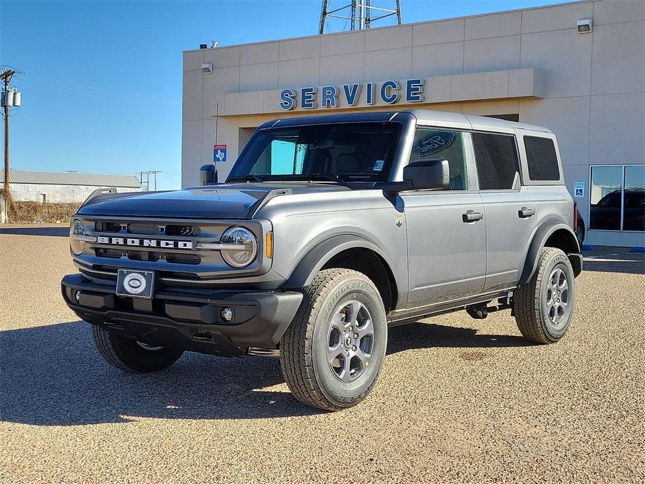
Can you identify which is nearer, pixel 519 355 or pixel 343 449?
pixel 343 449

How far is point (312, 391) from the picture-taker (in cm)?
443

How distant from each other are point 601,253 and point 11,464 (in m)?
17.5

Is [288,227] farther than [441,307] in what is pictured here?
No

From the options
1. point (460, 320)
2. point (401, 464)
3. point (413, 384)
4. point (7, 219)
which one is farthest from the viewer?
point (7, 219)

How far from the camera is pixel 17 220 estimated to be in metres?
39.4

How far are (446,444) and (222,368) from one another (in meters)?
2.36

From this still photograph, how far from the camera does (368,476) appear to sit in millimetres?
3570

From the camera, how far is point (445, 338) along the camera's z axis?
721 cm

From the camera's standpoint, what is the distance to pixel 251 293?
13.9 feet

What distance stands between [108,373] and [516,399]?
305 centimetres

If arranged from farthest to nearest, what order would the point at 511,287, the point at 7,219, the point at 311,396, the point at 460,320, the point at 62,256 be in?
the point at 7,219 > the point at 62,256 > the point at 460,320 > the point at 511,287 > the point at 311,396

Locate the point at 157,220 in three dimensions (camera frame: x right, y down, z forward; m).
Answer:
(-1.00, -0.13, 4.46)

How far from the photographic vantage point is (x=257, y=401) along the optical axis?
4930mm

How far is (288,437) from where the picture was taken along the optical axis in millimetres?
4148

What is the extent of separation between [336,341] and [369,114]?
6.62 feet

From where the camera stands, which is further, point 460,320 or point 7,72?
point 7,72

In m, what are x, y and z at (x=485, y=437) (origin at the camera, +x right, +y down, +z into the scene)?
(0.93, 1.11, 4.18)

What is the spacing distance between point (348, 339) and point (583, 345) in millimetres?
3128

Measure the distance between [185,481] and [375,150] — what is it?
294 cm

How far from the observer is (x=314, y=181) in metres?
5.62

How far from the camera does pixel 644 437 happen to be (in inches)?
166

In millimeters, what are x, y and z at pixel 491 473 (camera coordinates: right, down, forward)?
(835, 1143, 3629)
